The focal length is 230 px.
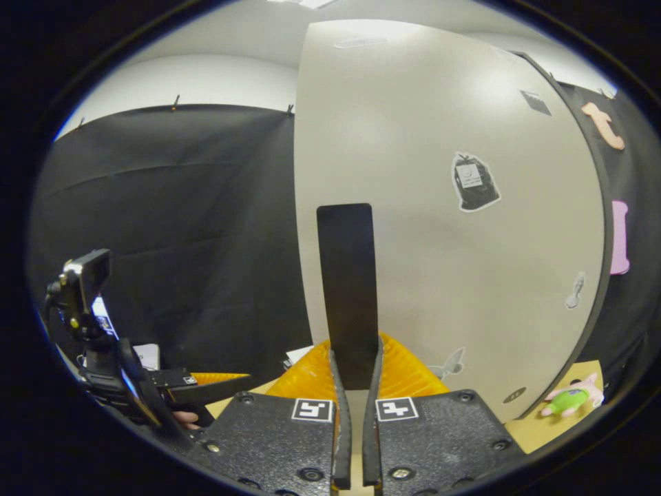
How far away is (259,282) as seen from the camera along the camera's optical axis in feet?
1.799

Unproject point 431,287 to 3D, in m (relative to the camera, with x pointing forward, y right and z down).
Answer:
(0.121, 0.060, 0.027)

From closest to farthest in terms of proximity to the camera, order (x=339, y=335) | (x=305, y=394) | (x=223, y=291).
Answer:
(x=305, y=394) → (x=339, y=335) → (x=223, y=291)

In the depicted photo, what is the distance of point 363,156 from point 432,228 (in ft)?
0.215

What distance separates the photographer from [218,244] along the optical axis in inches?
18.27

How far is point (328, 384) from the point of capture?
79mm

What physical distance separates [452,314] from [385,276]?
52mm

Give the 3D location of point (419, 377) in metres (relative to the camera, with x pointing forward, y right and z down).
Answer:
(0.075, 0.037, 0.064)

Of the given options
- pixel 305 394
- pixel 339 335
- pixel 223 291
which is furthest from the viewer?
pixel 223 291

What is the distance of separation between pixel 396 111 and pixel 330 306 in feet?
0.481

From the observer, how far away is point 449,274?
0.117 meters

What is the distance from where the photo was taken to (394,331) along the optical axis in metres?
0.126

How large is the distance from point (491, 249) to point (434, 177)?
6.2 cm

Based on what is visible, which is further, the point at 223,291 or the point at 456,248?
the point at 223,291

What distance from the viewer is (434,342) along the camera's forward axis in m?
0.121

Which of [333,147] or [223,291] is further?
[223,291]

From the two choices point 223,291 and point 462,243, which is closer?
point 462,243

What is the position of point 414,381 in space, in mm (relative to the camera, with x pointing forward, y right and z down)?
(73, 34, 65)

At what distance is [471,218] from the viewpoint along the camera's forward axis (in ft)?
0.365

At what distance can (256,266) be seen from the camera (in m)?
0.544

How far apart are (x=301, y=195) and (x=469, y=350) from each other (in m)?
0.164

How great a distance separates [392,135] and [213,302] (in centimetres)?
51.0

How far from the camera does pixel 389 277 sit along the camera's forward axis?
126 mm
